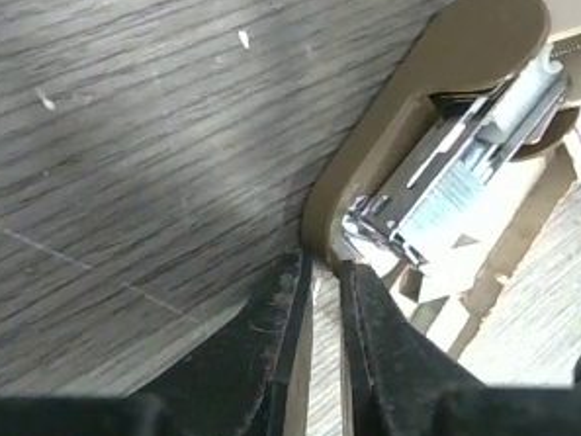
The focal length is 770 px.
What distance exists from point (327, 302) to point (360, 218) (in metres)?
0.03

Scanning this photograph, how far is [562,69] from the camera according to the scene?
0.504ft

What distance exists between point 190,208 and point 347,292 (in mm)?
31

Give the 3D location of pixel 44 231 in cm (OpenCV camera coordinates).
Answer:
(-3.6, 0.2, 11.6)

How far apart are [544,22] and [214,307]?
0.263ft

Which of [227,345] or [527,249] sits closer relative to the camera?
[227,345]

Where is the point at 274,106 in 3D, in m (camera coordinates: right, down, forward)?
(-0.003, -0.020, 0.136)

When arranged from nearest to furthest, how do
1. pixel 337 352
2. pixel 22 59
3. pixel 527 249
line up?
pixel 22 59 < pixel 337 352 < pixel 527 249

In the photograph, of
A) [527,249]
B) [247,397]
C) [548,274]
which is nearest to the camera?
[247,397]

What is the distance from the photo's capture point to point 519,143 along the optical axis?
15.2 centimetres

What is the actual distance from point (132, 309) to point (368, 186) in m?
0.05

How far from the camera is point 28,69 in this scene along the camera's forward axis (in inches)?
4.18

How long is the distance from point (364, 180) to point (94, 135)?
0.175 feet

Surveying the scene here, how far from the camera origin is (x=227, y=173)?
13.4 centimetres

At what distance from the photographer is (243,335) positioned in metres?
0.10

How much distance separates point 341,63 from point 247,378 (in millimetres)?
73

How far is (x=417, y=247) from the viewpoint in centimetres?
14.8

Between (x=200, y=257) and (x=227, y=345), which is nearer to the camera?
(x=227, y=345)

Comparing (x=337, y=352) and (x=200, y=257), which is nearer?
(x=200, y=257)

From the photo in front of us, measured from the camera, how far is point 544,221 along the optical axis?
0.20 metres

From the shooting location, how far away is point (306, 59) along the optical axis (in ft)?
0.45

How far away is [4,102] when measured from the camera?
0.11m

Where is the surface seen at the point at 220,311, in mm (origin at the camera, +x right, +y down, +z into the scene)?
(-13, 17, 145)
